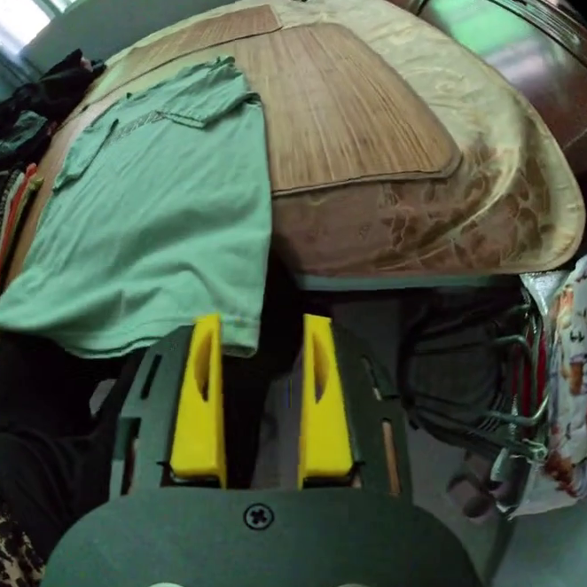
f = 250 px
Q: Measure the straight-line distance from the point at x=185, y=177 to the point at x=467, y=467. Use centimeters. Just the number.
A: 116
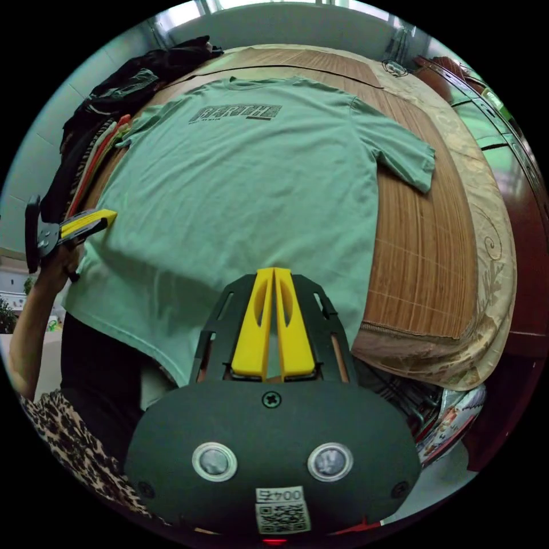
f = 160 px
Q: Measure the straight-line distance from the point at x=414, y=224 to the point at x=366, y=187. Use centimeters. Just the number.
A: 9
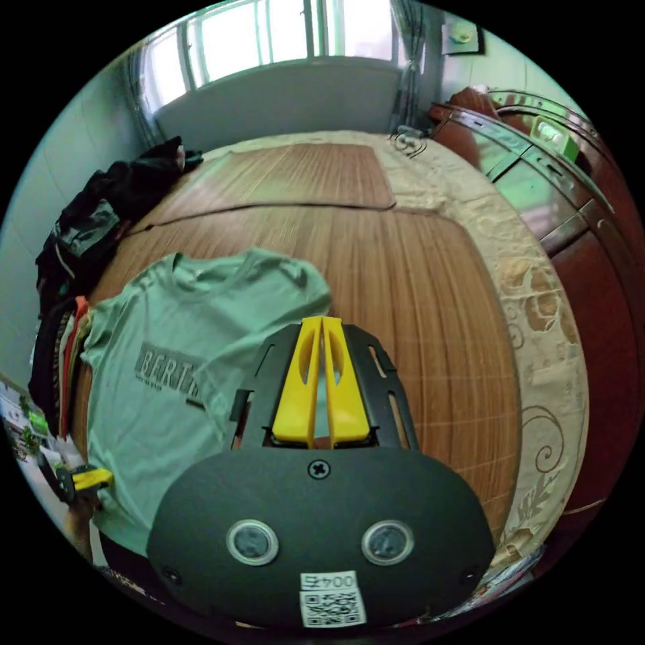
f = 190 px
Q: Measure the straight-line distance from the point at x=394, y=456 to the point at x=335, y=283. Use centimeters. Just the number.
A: 27
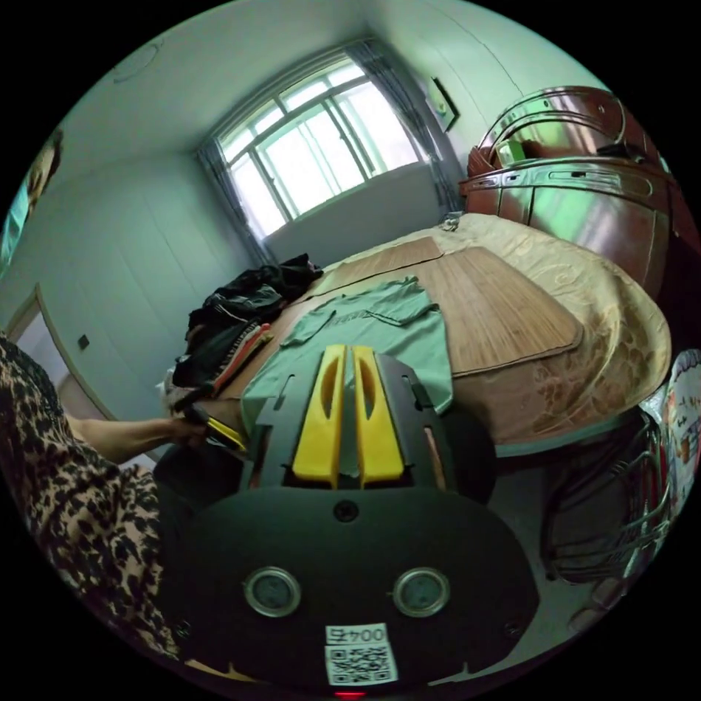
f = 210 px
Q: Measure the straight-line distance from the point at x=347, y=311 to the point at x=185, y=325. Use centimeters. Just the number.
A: 213
